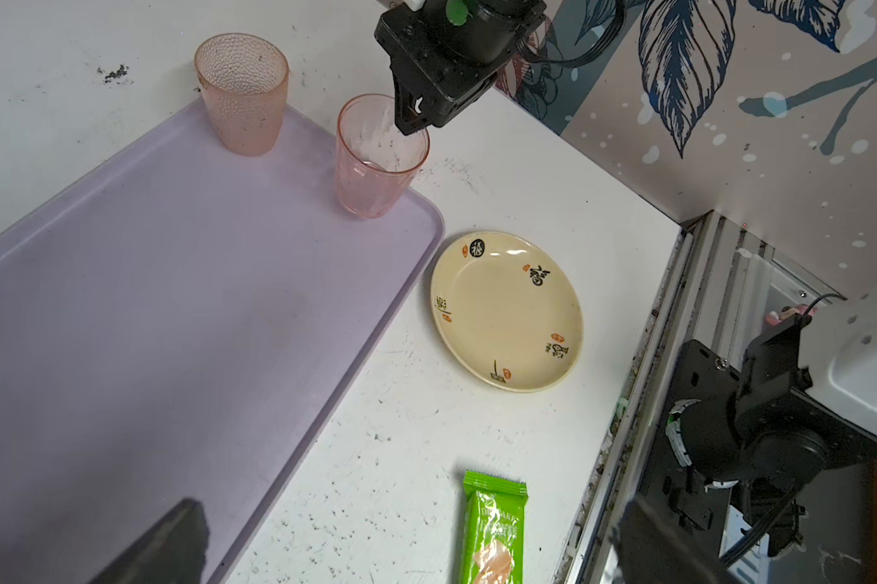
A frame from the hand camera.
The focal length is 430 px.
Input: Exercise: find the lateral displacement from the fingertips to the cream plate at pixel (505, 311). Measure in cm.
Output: right: 9.4 centimetres
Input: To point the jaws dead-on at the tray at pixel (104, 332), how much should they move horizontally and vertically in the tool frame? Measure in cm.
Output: left: 22.0 centimetres / down: 8.6 centimetres
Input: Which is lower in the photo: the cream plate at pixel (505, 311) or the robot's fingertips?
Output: the robot's fingertips
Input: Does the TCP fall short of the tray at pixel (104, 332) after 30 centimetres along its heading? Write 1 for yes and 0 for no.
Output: 0
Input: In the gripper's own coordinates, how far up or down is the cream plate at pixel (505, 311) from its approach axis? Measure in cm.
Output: down: 12.4 centimetres
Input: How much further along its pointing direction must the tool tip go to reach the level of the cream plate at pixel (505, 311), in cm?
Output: approx. 28.5 centimetres
